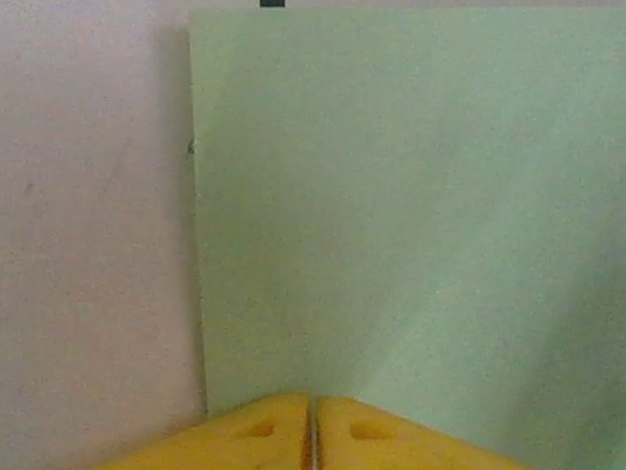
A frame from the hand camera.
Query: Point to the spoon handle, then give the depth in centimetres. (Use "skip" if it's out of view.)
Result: skip
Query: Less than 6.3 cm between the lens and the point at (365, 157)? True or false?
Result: false
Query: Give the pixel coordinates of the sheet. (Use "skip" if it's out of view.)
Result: (437, 217)
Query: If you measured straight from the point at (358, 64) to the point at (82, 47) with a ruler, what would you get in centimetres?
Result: 4.0 cm
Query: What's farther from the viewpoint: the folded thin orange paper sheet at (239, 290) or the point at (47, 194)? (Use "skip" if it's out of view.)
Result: skip
